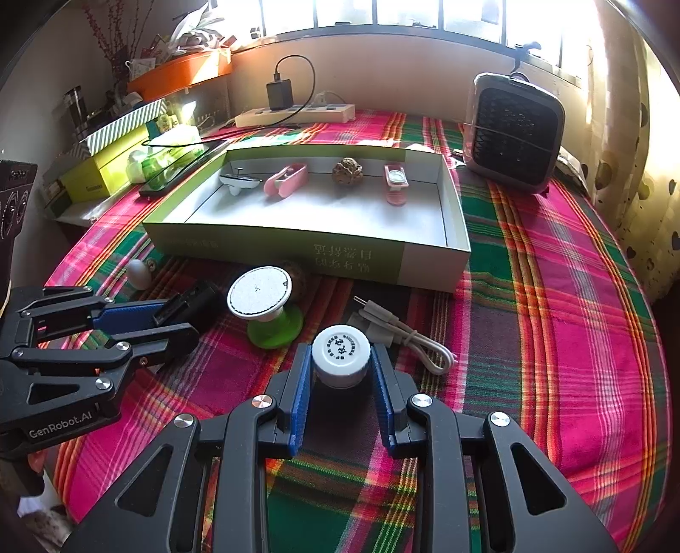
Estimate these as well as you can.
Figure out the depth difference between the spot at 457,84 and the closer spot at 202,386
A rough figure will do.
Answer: The offset in depth of the spot at 457,84 relative to the spot at 202,386 is 262 millimeters.
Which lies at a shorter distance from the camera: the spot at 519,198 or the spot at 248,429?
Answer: Measured from the camera, the closer of the spot at 519,198 and the spot at 248,429 is the spot at 248,429.
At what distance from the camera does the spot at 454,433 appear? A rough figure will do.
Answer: The range from the camera to the spot at 454,433 is 61 millimeters.
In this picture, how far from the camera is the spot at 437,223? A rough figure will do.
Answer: The range from the camera to the spot at 437,223 is 199 millimeters.
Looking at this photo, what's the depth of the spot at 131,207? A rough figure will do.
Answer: The depth of the spot at 131,207 is 278 millimeters.
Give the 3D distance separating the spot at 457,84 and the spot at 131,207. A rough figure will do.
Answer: The segment joining the spot at 457,84 and the spot at 131,207 has a length of 639 millimeters.
